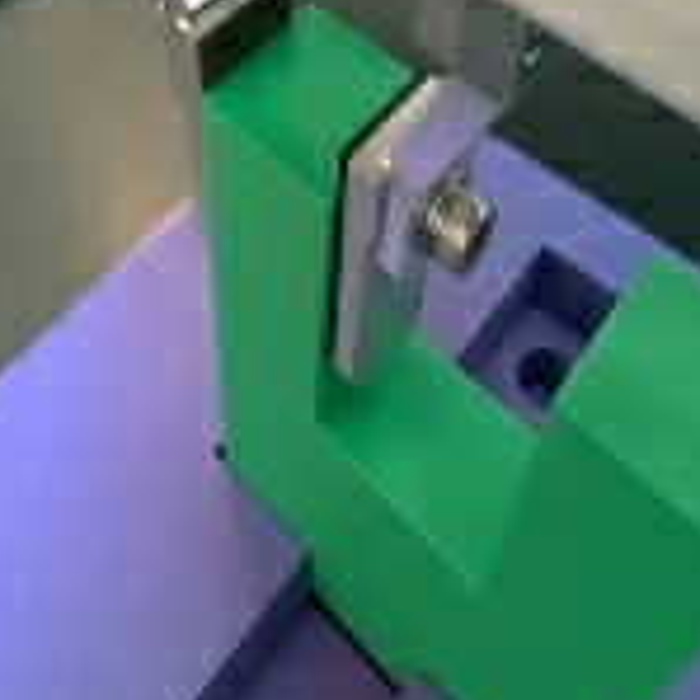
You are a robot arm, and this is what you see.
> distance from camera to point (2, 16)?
39.9 cm.
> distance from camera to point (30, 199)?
32.6 cm.
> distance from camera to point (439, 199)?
11.6 cm.
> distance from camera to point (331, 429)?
15.4 cm.
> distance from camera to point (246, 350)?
15.9 cm.
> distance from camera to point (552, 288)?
24.4 cm.
